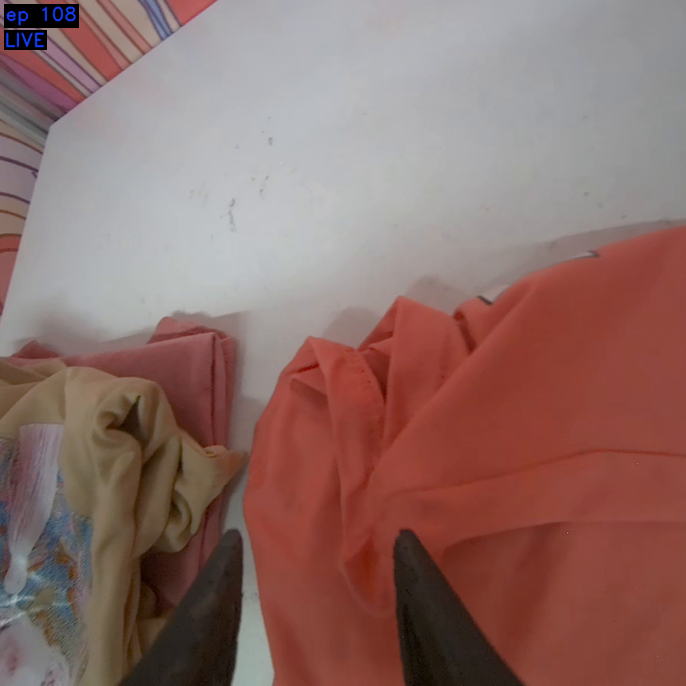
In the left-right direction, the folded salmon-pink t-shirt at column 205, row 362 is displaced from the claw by 5.3 cm left.
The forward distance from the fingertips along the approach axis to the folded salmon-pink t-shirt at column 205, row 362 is 10.5 cm.
